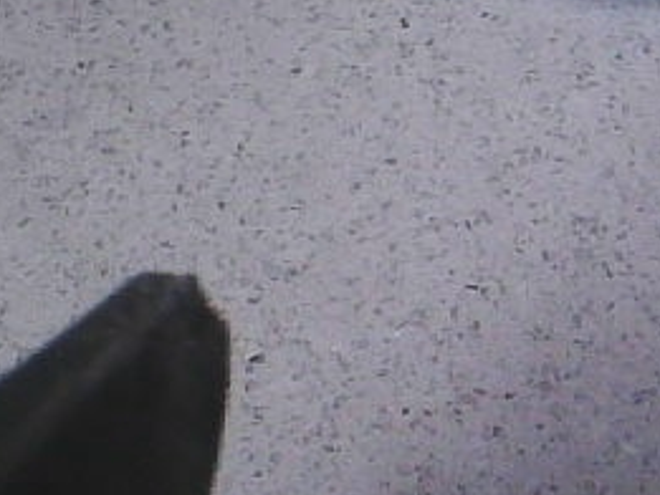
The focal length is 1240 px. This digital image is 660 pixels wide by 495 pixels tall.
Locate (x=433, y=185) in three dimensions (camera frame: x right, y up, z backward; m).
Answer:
(0.027, 0.016, -0.326)

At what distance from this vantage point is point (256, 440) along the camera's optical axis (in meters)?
0.308

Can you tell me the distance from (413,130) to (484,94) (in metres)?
0.022

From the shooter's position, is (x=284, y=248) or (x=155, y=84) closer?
(x=284, y=248)

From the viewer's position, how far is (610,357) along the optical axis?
0.300 meters

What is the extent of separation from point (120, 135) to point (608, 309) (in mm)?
140

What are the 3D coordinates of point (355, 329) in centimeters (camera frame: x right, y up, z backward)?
(0.6, -2.0, -31.4)

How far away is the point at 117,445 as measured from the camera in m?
0.102

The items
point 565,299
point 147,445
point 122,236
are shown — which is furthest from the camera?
point 122,236

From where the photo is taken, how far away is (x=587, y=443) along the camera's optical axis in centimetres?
29.3

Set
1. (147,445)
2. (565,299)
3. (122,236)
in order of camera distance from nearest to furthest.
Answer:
(147,445) < (565,299) < (122,236)

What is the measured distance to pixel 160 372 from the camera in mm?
109

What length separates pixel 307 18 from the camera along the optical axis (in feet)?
1.160

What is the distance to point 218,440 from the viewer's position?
12.5 centimetres

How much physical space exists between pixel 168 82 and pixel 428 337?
106mm

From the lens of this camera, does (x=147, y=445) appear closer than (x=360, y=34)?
Yes

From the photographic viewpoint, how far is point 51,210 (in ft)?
1.122

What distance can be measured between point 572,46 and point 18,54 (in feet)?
0.512

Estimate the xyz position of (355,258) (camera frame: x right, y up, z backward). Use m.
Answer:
(0.006, -0.003, -0.322)

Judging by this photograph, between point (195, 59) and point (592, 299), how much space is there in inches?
5.16

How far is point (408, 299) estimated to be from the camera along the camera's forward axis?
0.315 m

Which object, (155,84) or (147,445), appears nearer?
(147,445)

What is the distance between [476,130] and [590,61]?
0.124 feet
